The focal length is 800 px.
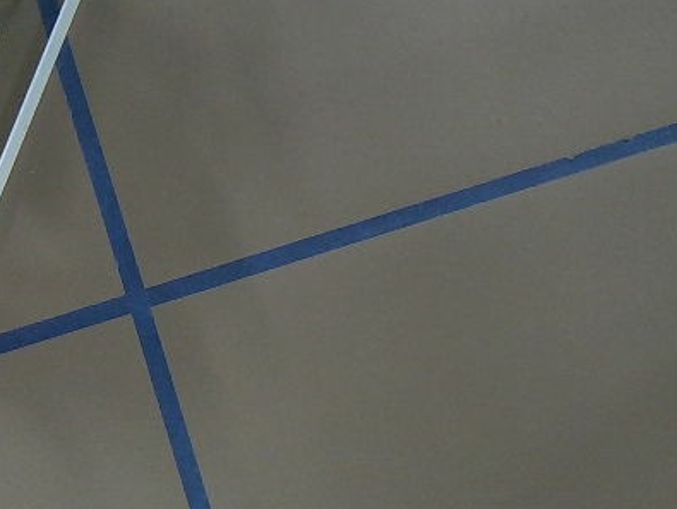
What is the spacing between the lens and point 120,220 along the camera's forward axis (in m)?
0.403

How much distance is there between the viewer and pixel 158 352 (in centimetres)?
39.6

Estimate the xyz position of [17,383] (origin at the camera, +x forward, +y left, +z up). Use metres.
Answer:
(0.390, 0.159, -0.064)

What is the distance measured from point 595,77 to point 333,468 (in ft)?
0.800

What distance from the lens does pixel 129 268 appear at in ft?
1.312

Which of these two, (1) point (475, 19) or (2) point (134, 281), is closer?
(2) point (134, 281)

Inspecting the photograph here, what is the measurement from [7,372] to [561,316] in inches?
11.00

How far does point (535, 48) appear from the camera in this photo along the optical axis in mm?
425

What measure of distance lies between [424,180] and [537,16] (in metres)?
0.107

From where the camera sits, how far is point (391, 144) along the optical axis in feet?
1.360

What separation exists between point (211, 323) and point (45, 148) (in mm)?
123

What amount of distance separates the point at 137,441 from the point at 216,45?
20.5 cm

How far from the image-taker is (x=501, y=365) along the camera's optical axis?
0.404m

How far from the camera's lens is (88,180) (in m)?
0.404

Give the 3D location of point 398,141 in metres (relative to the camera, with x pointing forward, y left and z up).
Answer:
(0.415, -0.031, 0.058)

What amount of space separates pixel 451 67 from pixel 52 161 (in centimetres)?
21.1

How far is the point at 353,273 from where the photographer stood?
0.406 meters

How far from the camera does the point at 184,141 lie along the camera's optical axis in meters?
0.409

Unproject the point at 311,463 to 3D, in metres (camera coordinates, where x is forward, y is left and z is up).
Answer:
(0.393, 0.014, -0.104)

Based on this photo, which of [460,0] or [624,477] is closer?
[624,477]

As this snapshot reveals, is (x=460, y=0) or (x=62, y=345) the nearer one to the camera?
(x=62, y=345)
